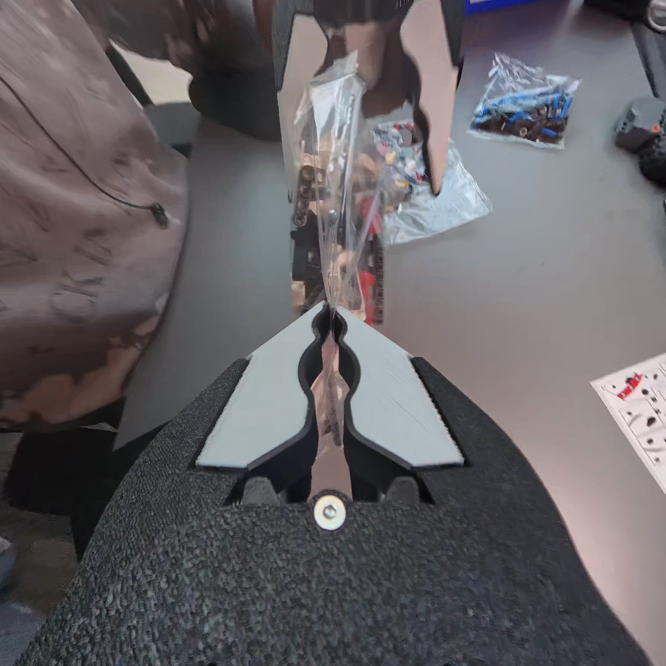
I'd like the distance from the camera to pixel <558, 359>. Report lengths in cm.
26.3 cm
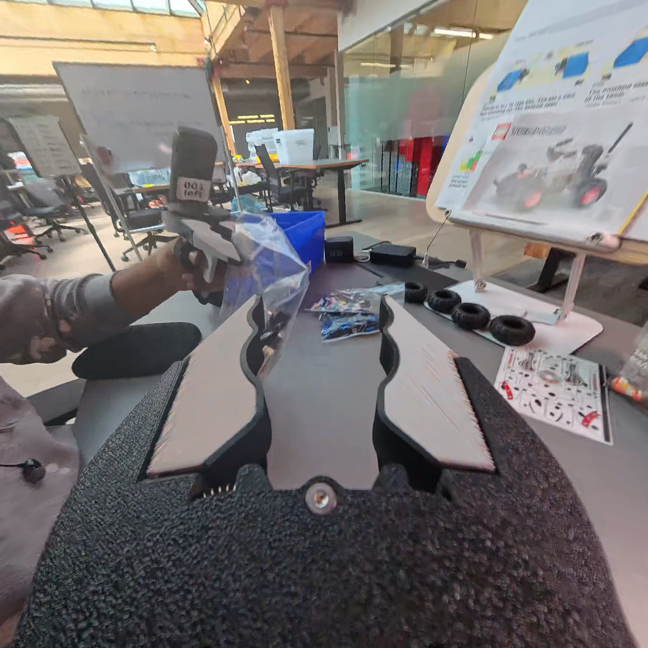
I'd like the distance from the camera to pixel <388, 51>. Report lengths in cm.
434.7 cm
